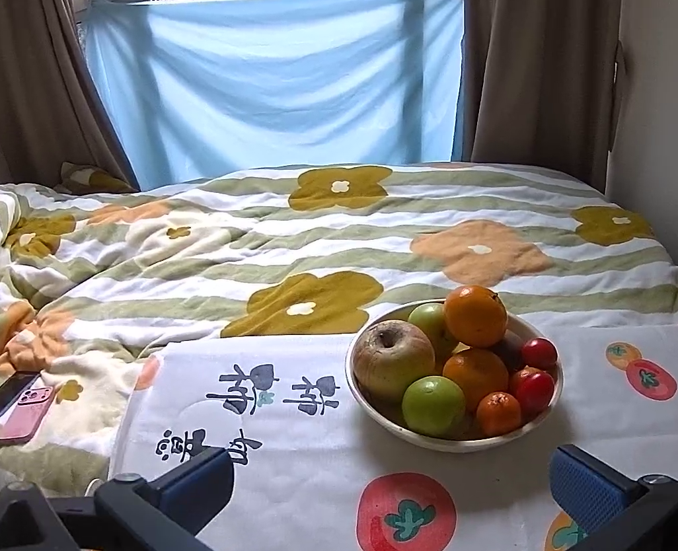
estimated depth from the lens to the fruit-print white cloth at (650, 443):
37.0 cm
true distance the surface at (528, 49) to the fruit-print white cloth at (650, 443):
137.2 cm
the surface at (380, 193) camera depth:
129.4 cm
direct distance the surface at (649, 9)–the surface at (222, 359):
149.1 cm
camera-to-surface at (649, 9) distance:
109.9 cm
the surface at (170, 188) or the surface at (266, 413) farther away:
the surface at (170, 188)
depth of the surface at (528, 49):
137.3 cm
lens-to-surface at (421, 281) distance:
94.8 cm
